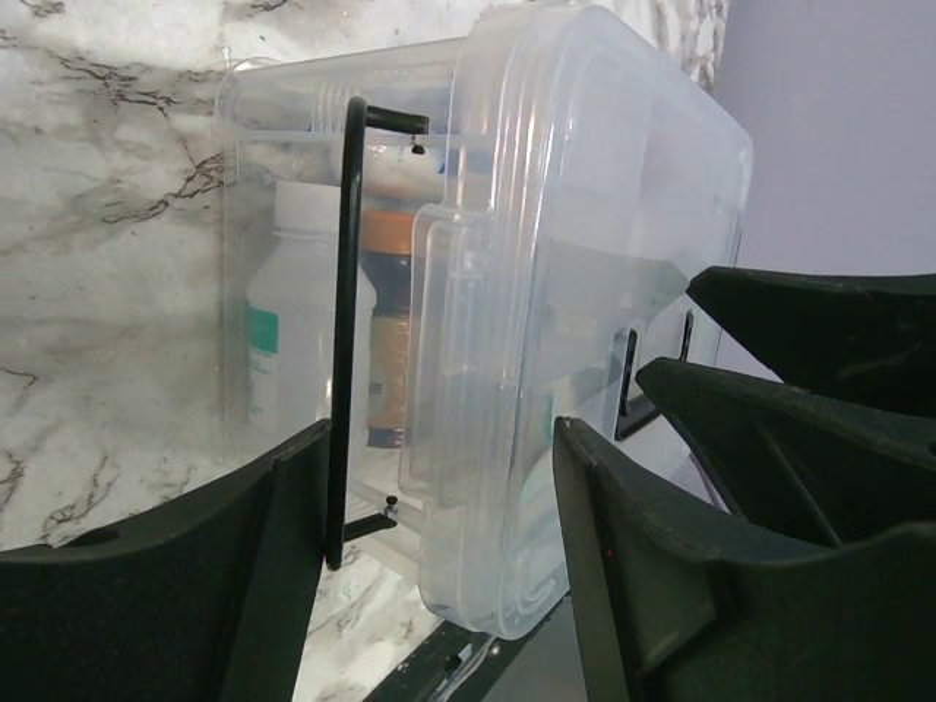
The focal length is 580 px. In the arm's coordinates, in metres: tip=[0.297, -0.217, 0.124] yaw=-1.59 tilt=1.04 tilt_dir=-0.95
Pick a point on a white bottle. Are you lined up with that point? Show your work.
White bottle: at (290, 293)
Spot straight below the gripper: (445, 429)
Offset right in the image: about 0.015 m, after correcting for the viewing angle (in raw pixels, the point is left of the landing spot)
Offset up in the image: about 0.023 m
Image right, in the arm's axes = (cos(yaw), sin(yaw)) = (cos(-1.59), sin(-1.59)) = (-0.019, -1.000)
Image up, in the arm's axes = (-sin(yaw), cos(yaw)) = (1.000, -0.019)
Move = offset right * image right + offset up * image up = 0.015 * (-0.019, -1.000) + 0.023 * (1.000, -0.019) = (0.023, -0.015) m
New position = tip + move = (0.297, -0.217) + (0.023, -0.015) = (0.320, -0.232) m
Length of the move = sqrt(0.023^2 + (-0.015)^2) = 0.027 m
Lined up (within 0.02 m)? 0.027 >= 0.02, so no
